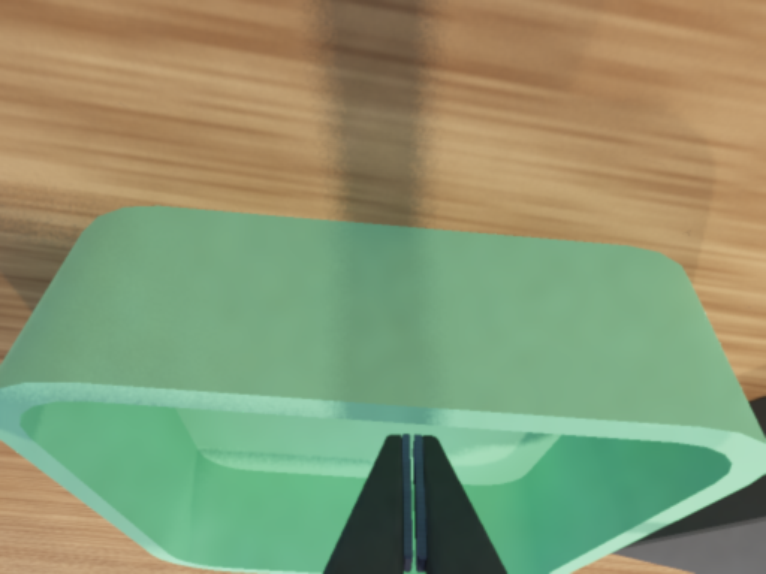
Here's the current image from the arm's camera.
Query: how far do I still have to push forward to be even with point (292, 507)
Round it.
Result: about 2 centimetres
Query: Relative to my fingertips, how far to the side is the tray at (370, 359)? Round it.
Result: 1 centimetre to the left
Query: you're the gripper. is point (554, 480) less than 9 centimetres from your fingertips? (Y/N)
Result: Y
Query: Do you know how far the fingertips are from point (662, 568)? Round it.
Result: about 29 centimetres
